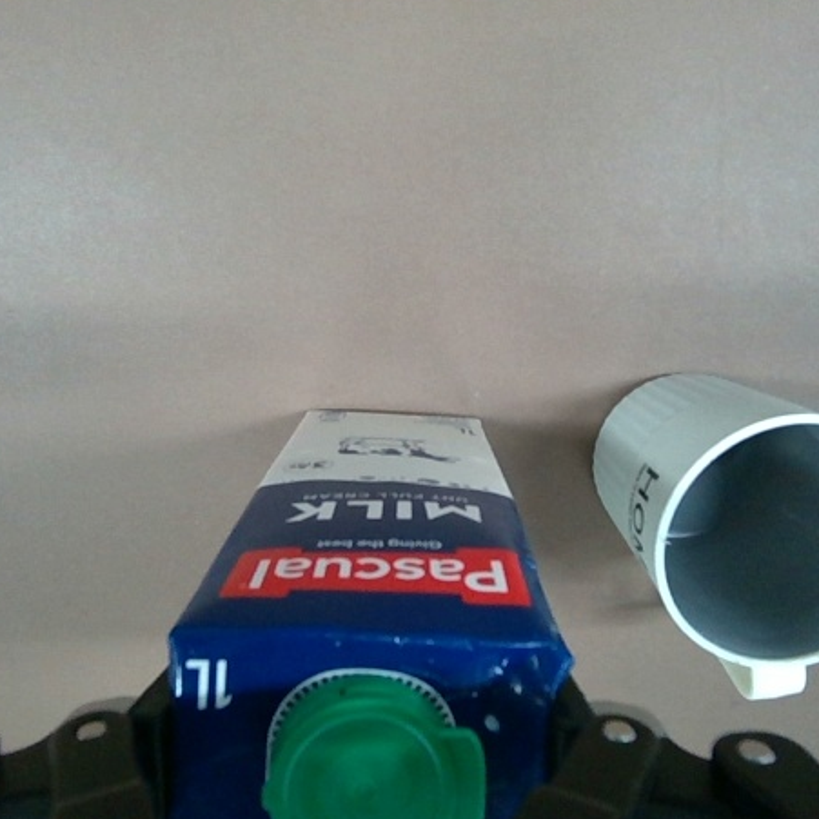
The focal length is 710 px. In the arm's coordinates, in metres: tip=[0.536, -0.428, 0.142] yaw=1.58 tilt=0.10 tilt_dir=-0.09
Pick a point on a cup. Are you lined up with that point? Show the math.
Cup: pixel (769, 513)
Spot straight below the gripper: (397, 495)
Error right in the image ≈ 0.151 m
Error up in the image ≈ -0.001 m
Image right, in the arm's axes = (cos(yaw), sin(yaw)) = (cos(1.58), sin(1.58)) = (-0.009, 1.000)
Image up, in the arm's axes = (-sin(yaw), cos(yaw)) = (-1.000, -0.009)
Move = error right × image right + error up × image up = 0.151 × (-0.009, 1.000) + (-0.001) × (-1.000, -0.009) = (0.000, 0.151) m
New position = tip + move = (0.536, -0.428) + (0.000, 0.151) = (0.536, -0.277) m
Length of the move = √(0.000² + 0.151²) = 0.151 m
Lined up (within 0.02 m)? 0.151 ≥ 0.02, so no
